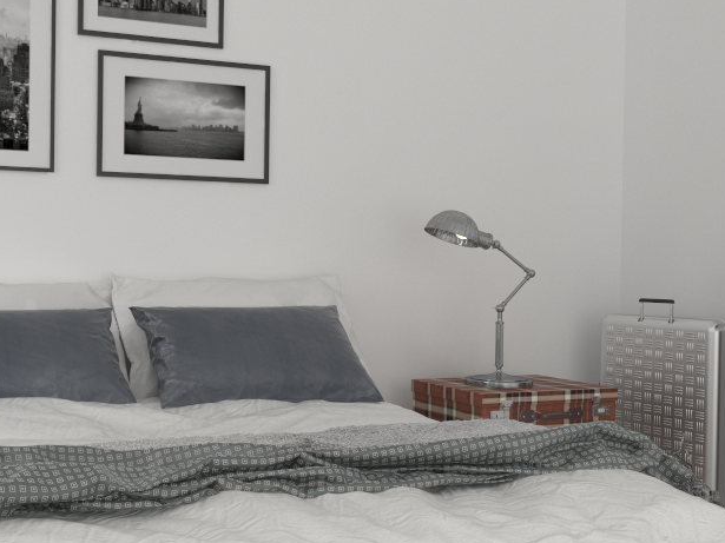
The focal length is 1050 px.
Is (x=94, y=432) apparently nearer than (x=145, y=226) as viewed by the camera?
Yes

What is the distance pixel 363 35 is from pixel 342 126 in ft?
1.34

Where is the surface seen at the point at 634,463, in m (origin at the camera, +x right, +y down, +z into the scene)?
(0.68, 0.48, 2.68)

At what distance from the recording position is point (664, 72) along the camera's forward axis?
16.3ft

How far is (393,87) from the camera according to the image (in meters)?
4.58

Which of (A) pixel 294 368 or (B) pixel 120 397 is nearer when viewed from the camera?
(B) pixel 120 397

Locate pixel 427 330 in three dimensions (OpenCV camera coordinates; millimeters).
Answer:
(284, 262, 4687)

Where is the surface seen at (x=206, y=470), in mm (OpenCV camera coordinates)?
(-341, 437, 2269)

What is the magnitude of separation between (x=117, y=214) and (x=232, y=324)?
726 mm

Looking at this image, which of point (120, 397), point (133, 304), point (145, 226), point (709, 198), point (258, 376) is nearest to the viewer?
point (120, 397)

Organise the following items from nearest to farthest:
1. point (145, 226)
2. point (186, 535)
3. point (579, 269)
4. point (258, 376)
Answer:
point (186, 535) < point (258, 376) < point (145, 226) < point (579, 269)

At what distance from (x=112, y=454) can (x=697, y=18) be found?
3.55m

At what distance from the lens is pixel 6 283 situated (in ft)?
12.5

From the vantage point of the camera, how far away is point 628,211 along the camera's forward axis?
16.9ft

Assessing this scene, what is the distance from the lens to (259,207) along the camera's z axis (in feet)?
14.1

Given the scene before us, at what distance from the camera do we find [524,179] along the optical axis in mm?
4926

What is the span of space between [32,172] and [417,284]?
1.75m

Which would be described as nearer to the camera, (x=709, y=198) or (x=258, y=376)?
(x=258, y=376)

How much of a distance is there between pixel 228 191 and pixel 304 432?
1.52 meters

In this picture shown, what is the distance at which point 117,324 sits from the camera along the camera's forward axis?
154 inches

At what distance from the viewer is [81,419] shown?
3.06 meters

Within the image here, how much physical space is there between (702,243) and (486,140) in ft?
3.43

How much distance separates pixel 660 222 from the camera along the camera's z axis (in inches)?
196
